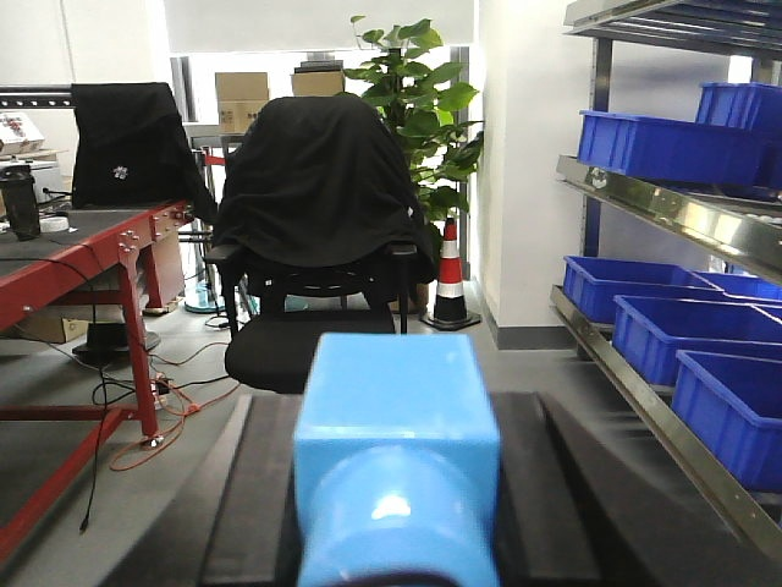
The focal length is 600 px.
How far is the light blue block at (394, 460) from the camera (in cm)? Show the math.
Physical size ≈ 2.8 cm
Edges: (293, 460), (501, 460)
Size in the image = 501 - 293 = 208 px
Depth = focal length · physical size / size in the image = 600 · 2.8 / 208 = 8.1 cm
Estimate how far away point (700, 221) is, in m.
1.310
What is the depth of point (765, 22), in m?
1.595
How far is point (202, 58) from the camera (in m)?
3.049
